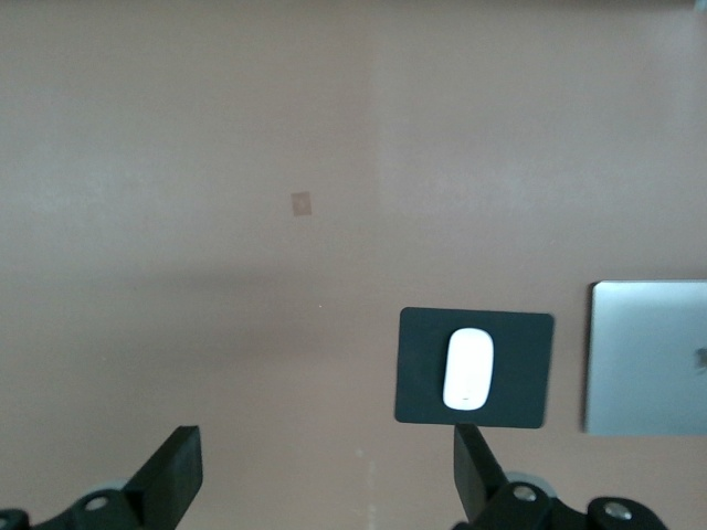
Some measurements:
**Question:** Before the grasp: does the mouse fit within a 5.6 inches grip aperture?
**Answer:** Yes

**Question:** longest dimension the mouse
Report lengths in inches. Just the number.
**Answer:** 4.4

